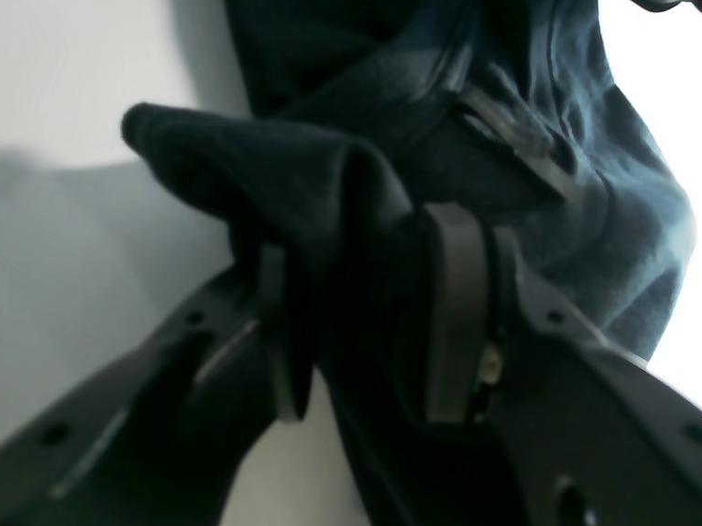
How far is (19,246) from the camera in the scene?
0.115 m

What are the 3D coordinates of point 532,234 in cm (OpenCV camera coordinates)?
(5.2, -0.8, 13.9)

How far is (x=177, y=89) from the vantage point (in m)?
0.142

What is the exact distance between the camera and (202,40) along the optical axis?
0.148 metres

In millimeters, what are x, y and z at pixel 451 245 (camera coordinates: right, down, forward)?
(18, -3, 90)

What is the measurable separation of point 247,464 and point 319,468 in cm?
2.3

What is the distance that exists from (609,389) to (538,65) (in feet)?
0.511

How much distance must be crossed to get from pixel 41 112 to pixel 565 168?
0.141 m

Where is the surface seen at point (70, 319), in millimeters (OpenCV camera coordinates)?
(-64, 13, 119)

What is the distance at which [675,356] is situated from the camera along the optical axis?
0.324 meters

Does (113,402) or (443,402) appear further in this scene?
(443,402)

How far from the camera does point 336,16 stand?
15.6 centimetres

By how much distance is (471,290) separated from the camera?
0.089 m

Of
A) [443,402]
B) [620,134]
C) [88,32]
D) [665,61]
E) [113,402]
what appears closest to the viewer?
[113,402]

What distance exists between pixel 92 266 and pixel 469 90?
0.369ft

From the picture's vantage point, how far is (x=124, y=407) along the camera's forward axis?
0.068 m

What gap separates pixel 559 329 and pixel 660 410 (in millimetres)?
21

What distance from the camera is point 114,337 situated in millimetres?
123

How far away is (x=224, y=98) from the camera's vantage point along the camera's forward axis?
15.0 centimetres

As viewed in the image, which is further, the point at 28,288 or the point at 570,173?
the point at 570,173

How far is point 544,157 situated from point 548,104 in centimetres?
4.9

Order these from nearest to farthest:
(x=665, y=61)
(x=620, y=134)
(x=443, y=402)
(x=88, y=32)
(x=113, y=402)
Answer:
(x=113, y=402) → (x=443, y=402) → (x=88, y=32) → (x=620, y=134) → (x=665, y=61)

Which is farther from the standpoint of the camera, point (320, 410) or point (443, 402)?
point (320, 410)
